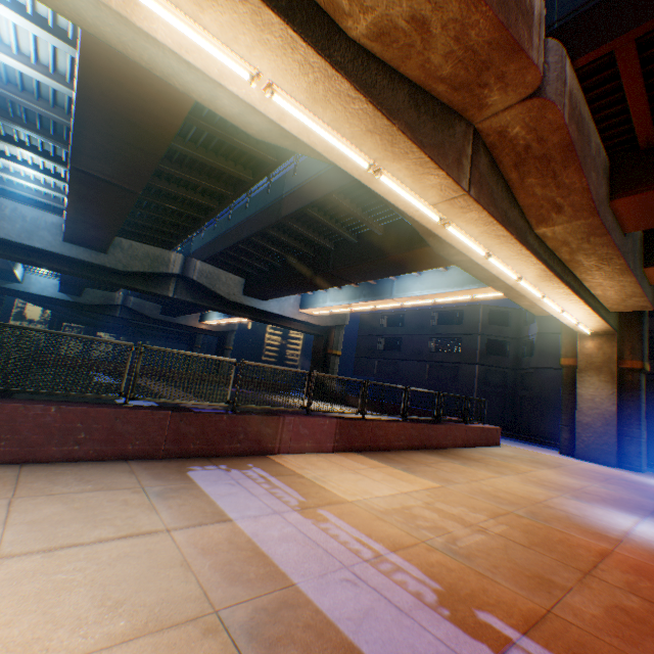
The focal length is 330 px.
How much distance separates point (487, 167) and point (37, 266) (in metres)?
24.5

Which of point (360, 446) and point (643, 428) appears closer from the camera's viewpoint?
point (360, 446)

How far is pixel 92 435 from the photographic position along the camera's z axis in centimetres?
586

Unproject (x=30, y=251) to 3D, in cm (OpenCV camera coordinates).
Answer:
(-1711, -433, 1884)

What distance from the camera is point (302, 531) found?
4348 millimetres

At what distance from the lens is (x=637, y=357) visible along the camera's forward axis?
1513 centimetres

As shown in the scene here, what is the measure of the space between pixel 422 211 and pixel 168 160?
10.3 meters

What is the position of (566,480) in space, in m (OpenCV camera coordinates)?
(7.49, 4.81, 10.22)

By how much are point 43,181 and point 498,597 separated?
70.1 ft

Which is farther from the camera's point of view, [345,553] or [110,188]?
[110,188]

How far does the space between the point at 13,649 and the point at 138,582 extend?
0.89 m

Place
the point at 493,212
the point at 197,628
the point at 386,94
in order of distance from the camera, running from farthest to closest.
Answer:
the point at 493,212, the point at 386,94, the point at 197,628

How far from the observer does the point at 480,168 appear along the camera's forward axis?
7.16 meters

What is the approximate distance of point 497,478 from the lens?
29.9 feet

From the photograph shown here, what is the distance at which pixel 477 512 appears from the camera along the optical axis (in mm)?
6109

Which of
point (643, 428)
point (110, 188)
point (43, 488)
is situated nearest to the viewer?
point (43, 488)

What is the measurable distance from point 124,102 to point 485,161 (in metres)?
8.44

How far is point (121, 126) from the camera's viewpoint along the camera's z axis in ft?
27.7

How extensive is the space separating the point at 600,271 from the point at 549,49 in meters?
7.46

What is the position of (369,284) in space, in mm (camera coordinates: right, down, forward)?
(2958, -2958, 22812)

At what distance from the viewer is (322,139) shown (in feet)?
19.1

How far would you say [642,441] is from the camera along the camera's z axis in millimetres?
14859

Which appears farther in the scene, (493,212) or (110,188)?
(110,188)
